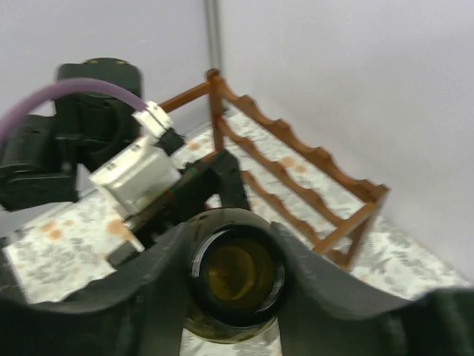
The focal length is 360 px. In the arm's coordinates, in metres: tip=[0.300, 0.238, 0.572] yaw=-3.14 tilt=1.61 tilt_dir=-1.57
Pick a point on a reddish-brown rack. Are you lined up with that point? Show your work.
Reddish-brown rack: pixel (369, 193)
Going straight down, the gripper lands: below the image
Gap right in the image ≈ 0.193 m
Gap up in the image ≈ 0.264 m
Image right, in the arm's axes = (cos(yaw), sin(yaw)) = (cos(-3.14), sin(-3.14)) = (-1.000, -0.002)
Image up, in the arm's axes = (-sin(yaw), cos(yaw)) = (0.002, -1.000)
Move = gap right · image right + gap up · image up = 0.193 · (-1.000, -0.002) + 0.264 · (0.002, -1.000) = (-0.192, -0.264) m
Goal = tip + move = (0.300, 0.238) + (-0.192, -0.264) = (0.108, -0.026) m
Distance to move = √((-0.192)² + (-0.264)²) = 0.326 m
Lined up (within 0.02 m)? 0.326 ≥ 0.02, so no
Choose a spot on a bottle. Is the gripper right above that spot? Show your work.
Bottle: pixel (238, 273)
Going straight down, the gripper lands: below the image
Gap right in the image ≈ 0.004 m
Gap up in the image ≈ -0.021 m (measured in the arm's xy plane; from this camera angle, the point appears above the landing spot)
Image right, in the arm's axes = (cos(yaw), sin(yaw)) = (cos(-3.14), sin(-3.14)) = (-1.000, -0.002)
Image up, in the arm's axes = (-sin(yaw), cos(yaw)) = (0.002, -1.000)
Move = gap right · image right + gap up · image up = 0.004 · (-1.000, -0.002) + (-0.021) · (0.002, -1.000) = (-0.004, 0.021) m
Goal = tip + move = (0.300, 0.238) + (-0.004, 0.021) = (0.296, 0.259) m
Distance to move = √((-0.004)² + 0.021²) = 0.021 m
Lined up (within 0.02 m)? 0.021 ≥ 0.02, so no
